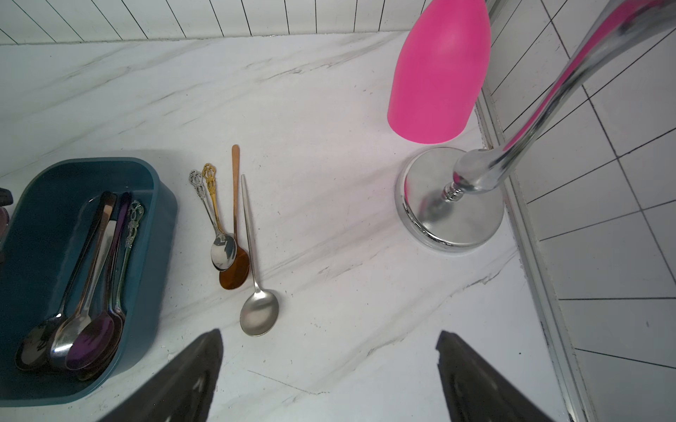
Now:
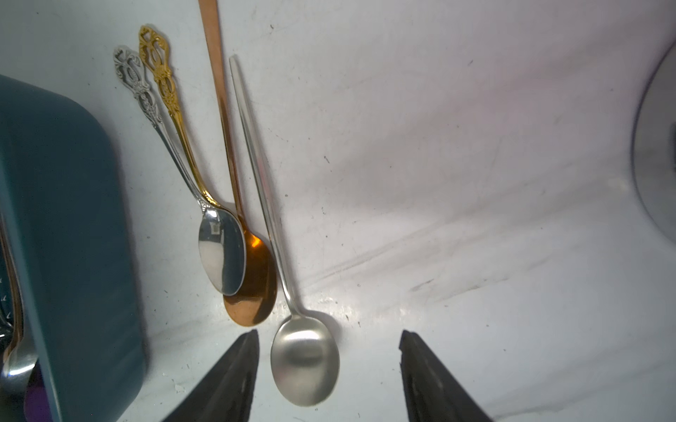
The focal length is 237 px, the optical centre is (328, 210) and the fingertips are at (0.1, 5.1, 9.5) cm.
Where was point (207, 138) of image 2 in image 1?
[224, 205]
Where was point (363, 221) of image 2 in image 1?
[294, 239]
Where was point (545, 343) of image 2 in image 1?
[386, 298]
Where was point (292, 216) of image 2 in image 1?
[260, 238]
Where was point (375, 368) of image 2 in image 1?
[300, 322]
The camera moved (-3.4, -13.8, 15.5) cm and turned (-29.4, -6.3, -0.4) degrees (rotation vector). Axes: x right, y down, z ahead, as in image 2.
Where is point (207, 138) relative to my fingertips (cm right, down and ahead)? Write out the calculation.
Match in image 1: (224, 205)
Lens distortion: small, but non-square pixels can throw off triangulation
Estimated depth ~ 15.7 cm
Right of the camera ~ -8.1 cm
Down from the camera ~ -4.5 cm
Offset = (right, down, depth) - fingertips = (-8.1, -4.5, 15.7) - (0.1, 5.1, 9.5) = (-8.2, -9.6, 6.2) cm
Between the fingers? no
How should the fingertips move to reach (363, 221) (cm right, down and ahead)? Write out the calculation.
Match in image 1: (294, 239)
Lens distortion: small
Without the rotation = (294, 239) rotated by (29.4, 6.3, 0.4) degrees = (320, 112)
Disparity in y = 112 - 221 = -109 px
Pixels from centre = 112 - 210 = -98 px
Depth = (focal length * move down - pixels from centre * move ahead) / disparity = (237 * (-13.8) - (-98) * 15.5) / (-109) = (-3270.6 - (-1519)) / (-109) = -1751.6 / (-109) = 16.1 cm
Right of the camera ~ 2.3 cm
Down from the camera ~ 0.6 cm
Offset = (right, down, depth) - fingertips = (2.3, 0.6, 16.1) - (0.1, 5.1, 9.5) = (2.2, -4.5, 6.6) cm
Between the fingers? no
